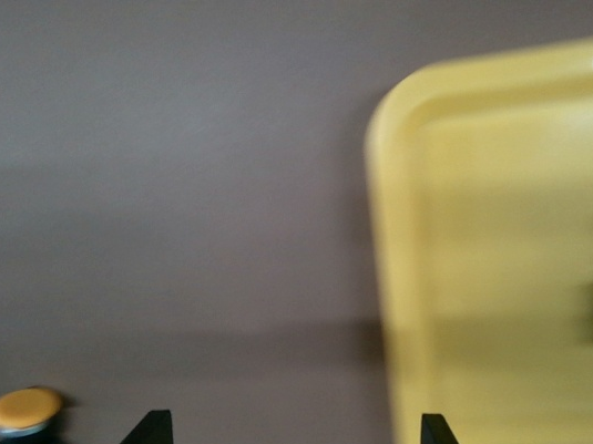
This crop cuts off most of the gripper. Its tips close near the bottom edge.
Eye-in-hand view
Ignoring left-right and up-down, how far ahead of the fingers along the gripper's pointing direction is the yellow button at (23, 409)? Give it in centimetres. ~13 centimetres
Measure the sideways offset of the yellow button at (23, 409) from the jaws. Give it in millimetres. Left 201 millimetres
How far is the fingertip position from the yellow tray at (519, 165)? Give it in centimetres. ~19 centimetres
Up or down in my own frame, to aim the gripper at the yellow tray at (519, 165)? Up
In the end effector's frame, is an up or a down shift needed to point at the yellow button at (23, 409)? Down
